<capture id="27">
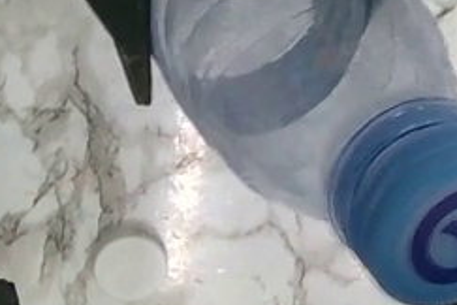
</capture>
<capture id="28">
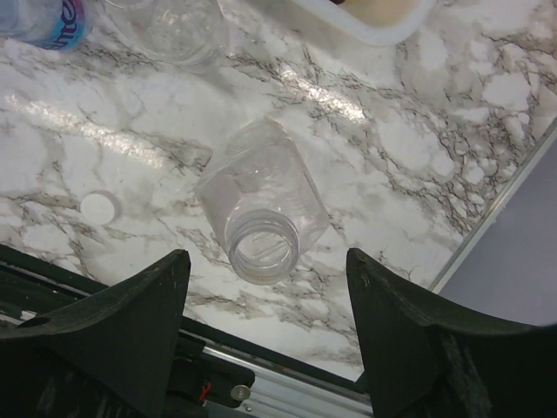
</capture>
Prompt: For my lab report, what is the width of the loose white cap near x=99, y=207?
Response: 0.041 m

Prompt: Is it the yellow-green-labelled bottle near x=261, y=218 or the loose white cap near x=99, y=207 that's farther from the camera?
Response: The loose white cap

